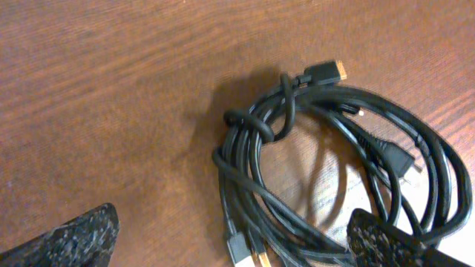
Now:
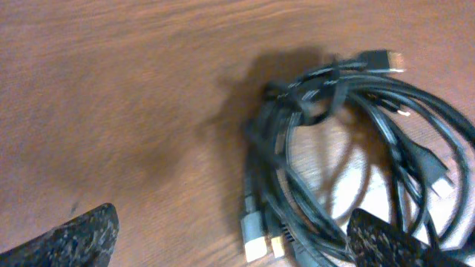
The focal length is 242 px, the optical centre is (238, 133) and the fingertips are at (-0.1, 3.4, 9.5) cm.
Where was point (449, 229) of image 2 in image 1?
[426, 214]
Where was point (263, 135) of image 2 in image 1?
[231, 160]
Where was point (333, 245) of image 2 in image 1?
[317, 251]
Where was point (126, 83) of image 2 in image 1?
[99, 134]
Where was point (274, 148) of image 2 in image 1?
[243, 171]
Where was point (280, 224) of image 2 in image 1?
[263, 241]
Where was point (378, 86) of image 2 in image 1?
[331, 95]
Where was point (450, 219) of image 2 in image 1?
[426, 205]
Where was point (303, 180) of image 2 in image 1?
[281, 193]
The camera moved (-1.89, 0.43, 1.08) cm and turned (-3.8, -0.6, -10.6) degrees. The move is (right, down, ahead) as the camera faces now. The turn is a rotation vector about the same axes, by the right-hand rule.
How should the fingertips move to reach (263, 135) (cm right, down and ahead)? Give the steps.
In image 1: (231, 160)
Lens distortion: small
Without the rotation = (231, 160) rotated by (3.8, 0.6, 10.6) degrees = (230, 142)
Shift in x = 230 - 263 = -33 px
Pixels from centre = 230 - 238 = -8 px
Depth = (focal length · move right - pixels from centre · move ahead) / shift = (242 · (-1.89) - (-8) · 1.08) / (-33) = (-457.38 - (-8.64)) / (-33) = -448.74 / (-33) = 13.6 cm
Right of the camera = (x - centre x) · depth / focal length = (263 - 238) · 13.6 / 242 = 1.4 cm
Down from the camera = (y - centre y) · depth / focal length = (135 - 133) · 13.6 / 242 = 0.1 cm
Offset = (right, down, depth) - fingertips = (1.4, 0.1, 13.6) - (-0.1, 3.4, 9.5) = (1.5, -3.3, 4.1) cm
Between the fingers? no
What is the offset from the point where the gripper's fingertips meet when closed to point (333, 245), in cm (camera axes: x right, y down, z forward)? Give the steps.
In image 1: (317, 251)
Lens distortion: small
Without the rotation = (317, 251) rotated by (3.8, 0.6, 10.6) degrees = (296, 244)
Shift in x = 296 - 333 = -37 px
Pixels from centre = 296 - 238 = 58 px
Depth = (focal length · move right - pixels from centre · move ahead) / shift = (242 · (-1.89) - 58 · 1.08) / (-37) = (-457.38 - 62.64) / (-37) = -520.02 / (-37) = 14.1 cm
Right of the camera = (x - centre x) · depth / focal length = (333 - 238) · 14.1 / 242 = 5.5 cm
Down from the camera = (y - centre y) · depth / focal length = (245 - 133) · 14.1 / 242 = 6.5 cm
Offset = (right, down, depth) - fingertips = (5.5, 6.5, 14.1) - (-0.1, 3.4, 9.5) = (5.6, 3.1, 4.6) cm
Between the fingers? no
